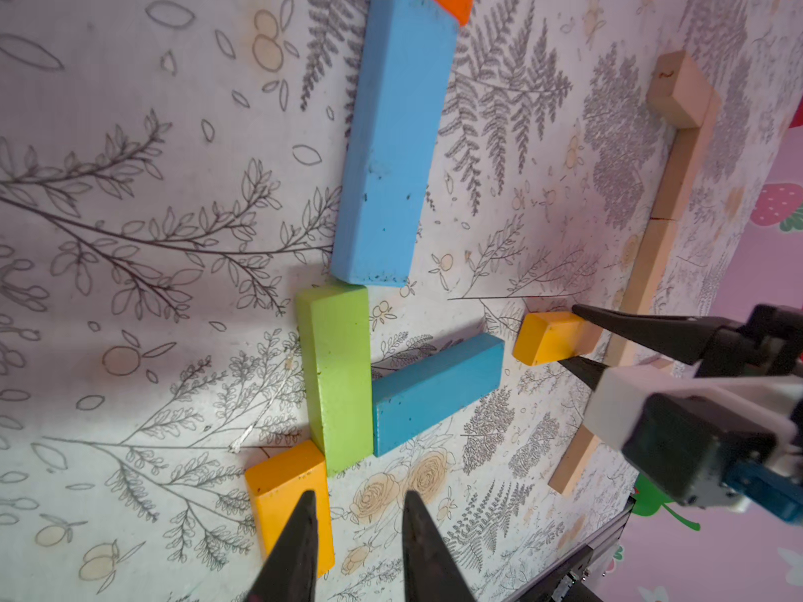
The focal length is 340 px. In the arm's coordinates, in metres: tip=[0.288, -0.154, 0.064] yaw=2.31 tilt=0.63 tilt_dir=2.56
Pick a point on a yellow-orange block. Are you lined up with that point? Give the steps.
Yellow-orange block: at (558, 335)
Where the gripper would land if lowered straight down: (290, 412)
Gap right in the image ≈ 0.178 m
Gap up in the image ≈ -0.005 m (measured in the arm's xy plane; from this camera angle, the point appears above the landing spot)
Image right, in the arm's axes = (cos(yaw), sin(yaw)) = (cos(2.31), sin(2.31)) = (-0.674, 0.739)
Image up, in the arm's axes = (-sin(yaw), cos(yaw)) = (-0.739, -0.674)
Move = gap right · image right + gap up · image up = 0.178 · (-0.674, 0.739) + (-0.005) · (-0.739, -0.674) = (-0.116, 0.135) m
Target = tip + move = (0.288, -0.154) + (-0.116, 0.135) = (0.172, -0.019) m
Length of the move = √((-0.116)² + 0.135²) = 0.178 m
Lined up (within 0.02 m)? 0.178 ≥ 0.02, so no
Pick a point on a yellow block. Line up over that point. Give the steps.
Yellow block: at (290, 473)
Where the gripper would land if lowered straight down: (290, 412)
Gap right in the image ≈ -0.006 m
Gap up in the image ≈ -0.017 m
Image right, in the arm's axes = (cos(yaw), sin(yaw)) = (cos(2.31), sin(2.31)) = (-0.674, 0.739)
Image up, in the arm's axes = (-sin(yaw), cos(yaw)) = (-0.739, -0.674)
Move = gap right · image right + gap up · image up = -0.006 · (-0.674, 0.739) + (-0.017) · (-0.739, -0.674) = (0.017, 0.007) m
Target = tip + move = (0.288, -0.154) + (0.017, 0.007) = (0.305, -0.147) m
Length of the move = √(0.017² + 0.007²) = 0.018 m
Already lined up (within 0.02 m)? 0.018 < 0.02, so yes
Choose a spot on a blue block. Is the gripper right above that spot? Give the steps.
Blue block: at (411, 28)
Where the gripper would land if lowered straight down: (290, 412)
Gap right in the image ≈ 0.041 m
Gap up in the image ≈ 0.122 m
Image right, in the arm's axes = (cos(yaw), sin(yaw)) = (cos(2.31), sin(2.31)) = (-0.674, 0.739)
Image up, in the arm's axes = (-sin(yaw), cos(yaw)) = (-0.739, -0.674)
Move = gap right · image right + gap up · image up = 0.041 · (-0.674, 0.739) + 0.122 · (-0.739, -0.674) = (-0.118, -0.052) m
Target = tip + move = (0.288, -0.154) + (-0.118, -0.052) = (0.170, -0.206) m
Length of the move = √((-0.118)² + (-0.052)²) = 0.129 m
Lined up (within 0.02 m)? 0.129 ≥ 0.02, so no
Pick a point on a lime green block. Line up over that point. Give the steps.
Lime green block: at (333, 306)
Where the gripper would land if lowered straight down: (290, 412)
Gap right in the image ≈ 0.014 m
Gap up in the image ≈ 0.042 m
Image right, in the arm's axes = (cos(yaw), sin(yaw)) = (cos(2.31), sin(2.31)) = (-0.674, 0.739)
Image up, in the arm's axes = (-sin(yaw), cos(yaw)) = (-0.739, -0.674)
Move = gap right · image right + gap up · image up = 0.014 · (-0.674, 0.739) + 0.042 · (-0.739, -0.674) = (-0.040, -0.018) m
Target = tip + move = (0.288, -0.154) + (-0.040, -0.018) = (0.248, -0.172) m
Length of the move = √((-0.040)² + (-0.018)²) = 0.044 m
Already lined up (within 0.02 m)? 0.044 ≥ 0.02, so no
